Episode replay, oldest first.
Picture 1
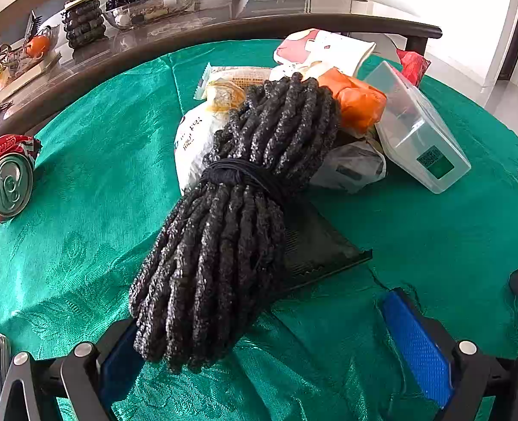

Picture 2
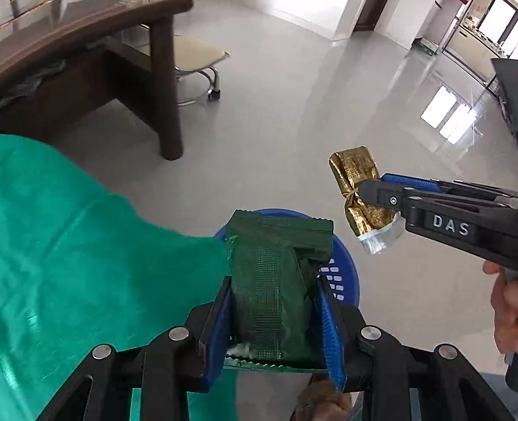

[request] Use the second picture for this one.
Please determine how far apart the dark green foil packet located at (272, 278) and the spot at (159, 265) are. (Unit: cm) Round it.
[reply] 9 cm
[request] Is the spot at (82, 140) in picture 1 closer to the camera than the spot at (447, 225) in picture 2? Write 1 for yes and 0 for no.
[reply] 0
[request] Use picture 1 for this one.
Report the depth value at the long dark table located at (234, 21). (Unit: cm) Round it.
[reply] 33 cm
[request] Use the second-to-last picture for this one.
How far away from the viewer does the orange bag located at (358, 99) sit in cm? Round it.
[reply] 11 cm
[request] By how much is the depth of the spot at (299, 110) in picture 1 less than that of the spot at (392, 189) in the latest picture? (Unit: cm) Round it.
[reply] 7 cm
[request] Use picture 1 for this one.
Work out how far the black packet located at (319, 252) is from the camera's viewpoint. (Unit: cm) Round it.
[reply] 11 cm
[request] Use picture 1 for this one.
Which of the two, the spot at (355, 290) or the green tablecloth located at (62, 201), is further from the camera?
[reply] The green tablecloth located at (62, 201)
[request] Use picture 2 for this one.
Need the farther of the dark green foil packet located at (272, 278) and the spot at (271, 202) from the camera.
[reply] The spot at (271, 202)
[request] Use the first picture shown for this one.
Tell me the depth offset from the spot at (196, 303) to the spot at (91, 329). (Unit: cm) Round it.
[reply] 3 cm
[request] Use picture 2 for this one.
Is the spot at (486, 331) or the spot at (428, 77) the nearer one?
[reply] The spot at (486, 331)
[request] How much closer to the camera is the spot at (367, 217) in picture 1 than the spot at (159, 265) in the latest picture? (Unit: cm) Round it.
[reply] 3 cm
